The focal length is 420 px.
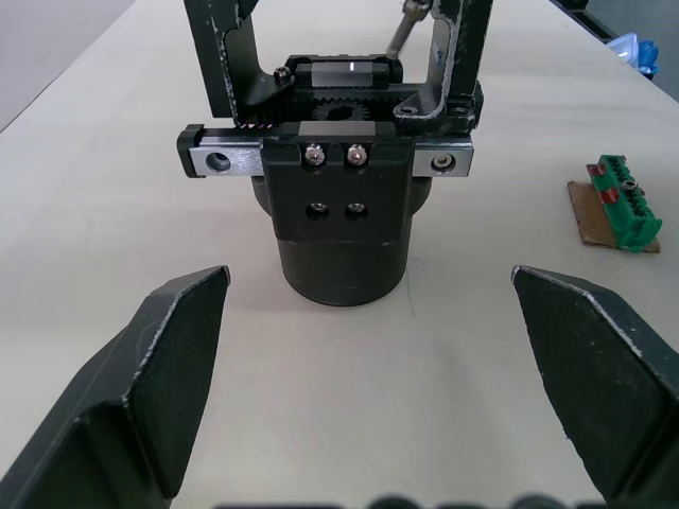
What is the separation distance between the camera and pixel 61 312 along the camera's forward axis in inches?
5.97

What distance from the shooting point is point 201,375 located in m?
0.08

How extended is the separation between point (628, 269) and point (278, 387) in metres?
0.13

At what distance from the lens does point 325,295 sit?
5.62 inches

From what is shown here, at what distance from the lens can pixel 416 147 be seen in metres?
0.10

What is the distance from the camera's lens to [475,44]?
3.76 inches

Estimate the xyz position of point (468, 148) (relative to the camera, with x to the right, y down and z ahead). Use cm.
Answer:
(3.2, -2.6, 10.3)

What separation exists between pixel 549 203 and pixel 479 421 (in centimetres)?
10.9

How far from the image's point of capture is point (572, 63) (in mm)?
282

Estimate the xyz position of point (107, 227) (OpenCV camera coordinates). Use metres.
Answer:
(-0.102, -0.011, 0.183)

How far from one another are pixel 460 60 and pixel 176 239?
0.13 m

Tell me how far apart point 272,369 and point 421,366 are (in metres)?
0.05

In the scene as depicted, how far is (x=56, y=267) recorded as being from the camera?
0.551 ft

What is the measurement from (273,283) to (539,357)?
0.10 m

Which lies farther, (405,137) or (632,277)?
(632,277)

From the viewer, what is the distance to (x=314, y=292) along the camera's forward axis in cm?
14.4

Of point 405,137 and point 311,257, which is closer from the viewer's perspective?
point 405,137

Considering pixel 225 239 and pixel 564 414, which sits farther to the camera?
pixel 225 239

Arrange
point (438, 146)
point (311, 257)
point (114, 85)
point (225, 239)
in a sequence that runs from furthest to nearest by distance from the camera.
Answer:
point (114, 85), point (225, 239), point (311, 257), point (438, 146)

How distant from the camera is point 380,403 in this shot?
12.3 cm

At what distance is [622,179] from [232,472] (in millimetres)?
179

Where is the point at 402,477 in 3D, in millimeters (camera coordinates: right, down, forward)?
(17, 59, 108)

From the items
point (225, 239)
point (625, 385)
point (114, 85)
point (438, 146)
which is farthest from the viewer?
point (114, 85)
